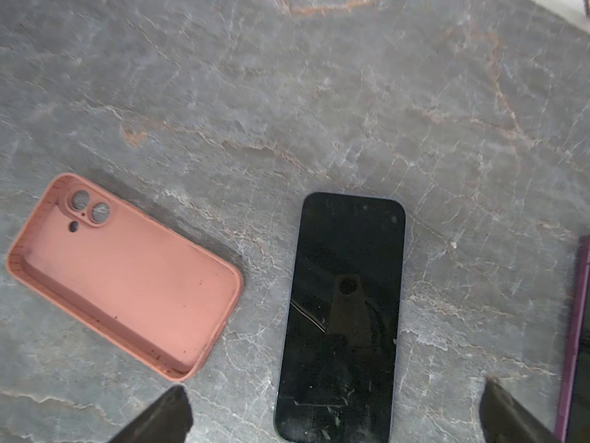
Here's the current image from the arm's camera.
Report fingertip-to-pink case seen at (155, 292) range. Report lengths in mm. 161 mm
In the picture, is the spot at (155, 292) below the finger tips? no
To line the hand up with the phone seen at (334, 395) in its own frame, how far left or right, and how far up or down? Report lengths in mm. right by 3 mm, then down by 78 mm
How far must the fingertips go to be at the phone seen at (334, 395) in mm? 99 mm
